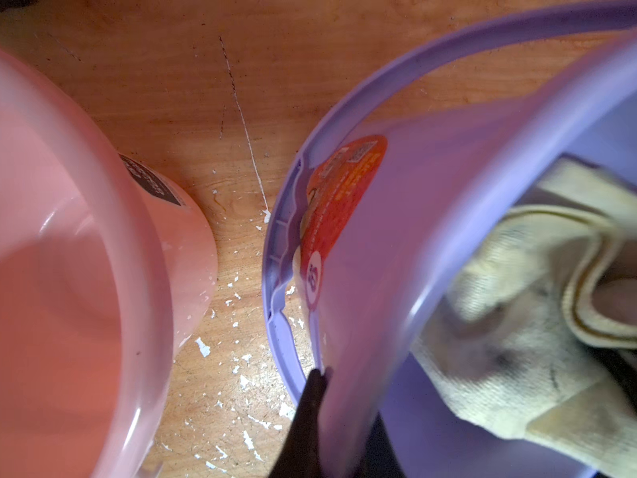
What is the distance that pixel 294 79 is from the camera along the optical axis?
0.279 meters

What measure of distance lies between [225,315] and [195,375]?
2.51 inches

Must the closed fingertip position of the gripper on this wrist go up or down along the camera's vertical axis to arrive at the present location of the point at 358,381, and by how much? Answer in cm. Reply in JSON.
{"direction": "up", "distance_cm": 1.7}

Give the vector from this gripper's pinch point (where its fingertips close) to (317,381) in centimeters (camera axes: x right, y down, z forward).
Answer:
(-0.7, -0.6, -1.0)

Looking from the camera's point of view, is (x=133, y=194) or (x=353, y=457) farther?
(x=133, y=194)

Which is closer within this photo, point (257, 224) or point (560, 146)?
point (560, 146)

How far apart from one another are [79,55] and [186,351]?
0.283 m

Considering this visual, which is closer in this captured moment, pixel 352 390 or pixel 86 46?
pixel 352 390

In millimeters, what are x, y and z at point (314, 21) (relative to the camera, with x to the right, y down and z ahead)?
(-4, -215, 278)

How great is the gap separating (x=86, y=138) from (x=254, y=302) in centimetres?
21.2

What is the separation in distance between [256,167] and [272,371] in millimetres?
202

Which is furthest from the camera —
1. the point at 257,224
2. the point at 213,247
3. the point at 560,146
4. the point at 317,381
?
the point at 257,224

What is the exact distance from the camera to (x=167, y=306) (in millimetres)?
111

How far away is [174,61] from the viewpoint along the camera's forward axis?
269mm

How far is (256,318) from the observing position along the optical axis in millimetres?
288

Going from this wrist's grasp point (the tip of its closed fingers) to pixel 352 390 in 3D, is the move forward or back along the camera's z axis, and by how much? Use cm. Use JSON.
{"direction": "back", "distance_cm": 3.4}

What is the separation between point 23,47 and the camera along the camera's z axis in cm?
25.8

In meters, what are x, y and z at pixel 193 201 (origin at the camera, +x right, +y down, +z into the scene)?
(-0.115, -0.033, 0.258)

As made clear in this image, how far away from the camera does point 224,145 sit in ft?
0.908

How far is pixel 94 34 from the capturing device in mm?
262

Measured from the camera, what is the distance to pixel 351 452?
63 mm

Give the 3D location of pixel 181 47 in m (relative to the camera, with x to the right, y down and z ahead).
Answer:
(-0.134, -0.177, 0.269)

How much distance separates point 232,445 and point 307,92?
1.169 feet

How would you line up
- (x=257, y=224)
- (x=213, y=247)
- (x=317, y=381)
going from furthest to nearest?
(x=257, y=224)
(x=213, y=247)
(x=317, y=381)

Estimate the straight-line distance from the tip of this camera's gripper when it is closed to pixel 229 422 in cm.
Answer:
25.5

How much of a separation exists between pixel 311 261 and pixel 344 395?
7.9 centimetres

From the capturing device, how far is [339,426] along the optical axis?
0.208 feet
